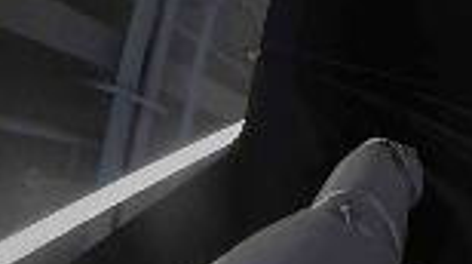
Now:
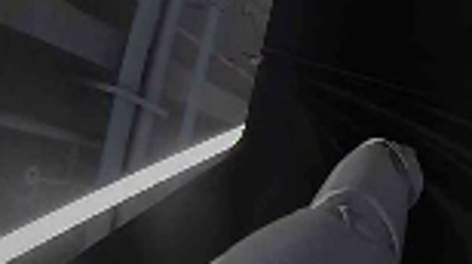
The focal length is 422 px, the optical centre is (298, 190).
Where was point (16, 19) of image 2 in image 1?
[14, 22]
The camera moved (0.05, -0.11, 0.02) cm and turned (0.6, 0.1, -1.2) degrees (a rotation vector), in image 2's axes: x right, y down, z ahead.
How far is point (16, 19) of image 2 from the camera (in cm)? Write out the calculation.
In image 1: (14, 22)
Lens distortion: too large to triangulate
Depth ≈ 179.7 cm
